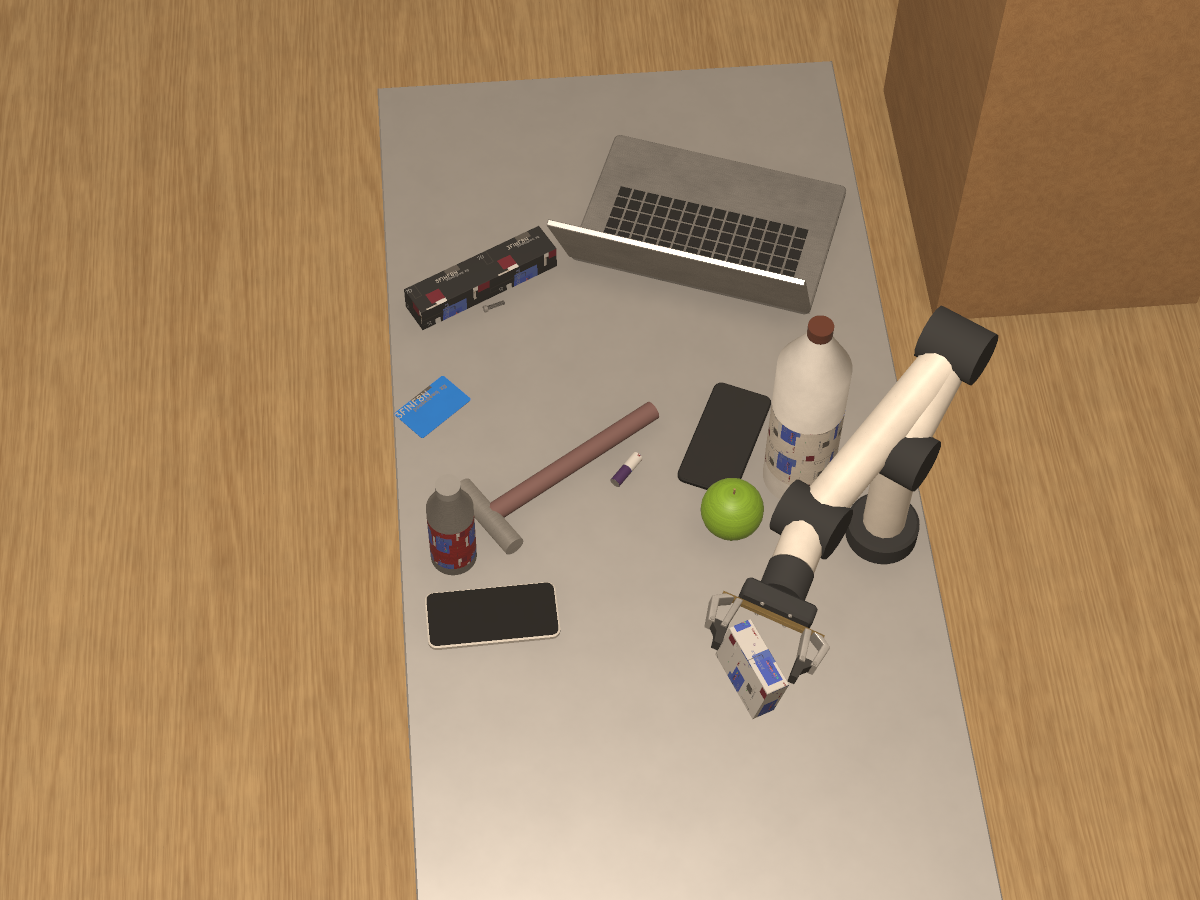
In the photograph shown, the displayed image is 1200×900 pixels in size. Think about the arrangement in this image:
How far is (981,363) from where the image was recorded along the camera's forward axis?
2.522 meters

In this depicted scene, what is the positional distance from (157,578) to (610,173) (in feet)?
3.650

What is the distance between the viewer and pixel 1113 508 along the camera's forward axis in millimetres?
3697

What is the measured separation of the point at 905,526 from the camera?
2678 mm

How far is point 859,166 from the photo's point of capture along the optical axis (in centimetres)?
410.9

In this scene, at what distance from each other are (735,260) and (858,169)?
124.2 cm

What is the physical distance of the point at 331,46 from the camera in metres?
4.264

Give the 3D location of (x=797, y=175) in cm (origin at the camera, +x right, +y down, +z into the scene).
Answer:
(27.1, -37.6, 301.6)

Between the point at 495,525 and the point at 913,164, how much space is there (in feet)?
5.234

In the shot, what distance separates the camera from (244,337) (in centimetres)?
387.5

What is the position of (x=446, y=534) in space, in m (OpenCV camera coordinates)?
(-0.181, 0.100, 2.595)

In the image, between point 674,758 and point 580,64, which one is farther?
point 580,64

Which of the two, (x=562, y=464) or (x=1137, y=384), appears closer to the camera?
(x=562, y=464)

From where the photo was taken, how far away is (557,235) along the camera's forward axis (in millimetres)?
2795

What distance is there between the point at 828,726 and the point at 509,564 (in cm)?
43.5

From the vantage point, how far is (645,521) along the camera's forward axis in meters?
2.719
